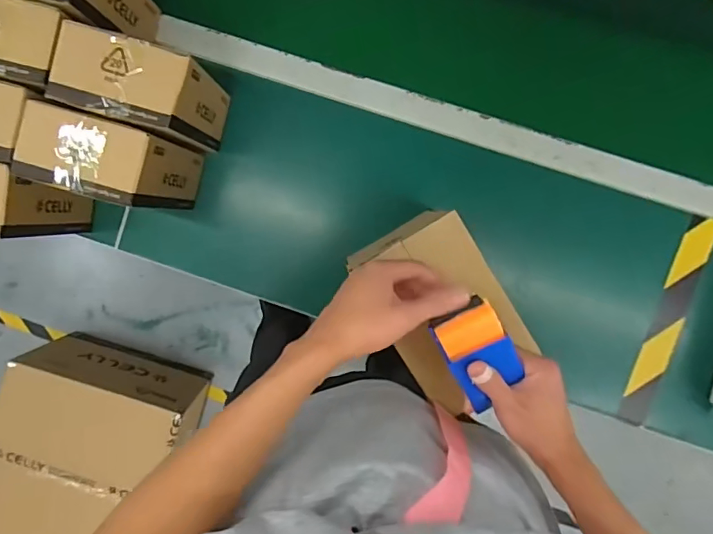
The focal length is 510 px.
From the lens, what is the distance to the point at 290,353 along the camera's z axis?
16.69 inches

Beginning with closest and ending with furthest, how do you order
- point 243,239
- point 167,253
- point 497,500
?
point 497,500 < point 167,253 < point 243,239

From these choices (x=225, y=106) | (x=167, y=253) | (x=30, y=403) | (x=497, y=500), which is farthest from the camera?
(x=30, y=403)

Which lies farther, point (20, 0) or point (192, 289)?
point (192, 289)

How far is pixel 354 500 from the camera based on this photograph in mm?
413

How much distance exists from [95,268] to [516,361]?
1.398 meters

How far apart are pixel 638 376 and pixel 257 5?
844mm

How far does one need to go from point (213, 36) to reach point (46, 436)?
44.08 inches

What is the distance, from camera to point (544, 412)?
49.7 cm

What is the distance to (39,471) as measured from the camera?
125.7cm

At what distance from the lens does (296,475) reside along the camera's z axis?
426 millimetres

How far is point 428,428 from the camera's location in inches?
19.10

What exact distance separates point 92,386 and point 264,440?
106.3cm

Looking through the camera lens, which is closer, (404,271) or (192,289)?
(404,271)

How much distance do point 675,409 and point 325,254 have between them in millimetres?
615

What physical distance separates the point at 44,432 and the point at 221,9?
3.657 feet

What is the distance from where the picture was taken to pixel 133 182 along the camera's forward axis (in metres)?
0.508

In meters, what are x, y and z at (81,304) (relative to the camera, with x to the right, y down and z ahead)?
(-0.870, 0.121, 1.526)

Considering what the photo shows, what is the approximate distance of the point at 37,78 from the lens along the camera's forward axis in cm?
49.3

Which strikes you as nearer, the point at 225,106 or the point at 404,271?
the point at 404,271

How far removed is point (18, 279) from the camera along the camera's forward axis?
1.542 meters

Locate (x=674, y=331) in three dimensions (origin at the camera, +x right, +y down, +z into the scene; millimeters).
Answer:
(435, 88, 756)

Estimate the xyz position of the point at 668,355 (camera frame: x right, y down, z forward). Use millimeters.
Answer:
(432, 122, 767)
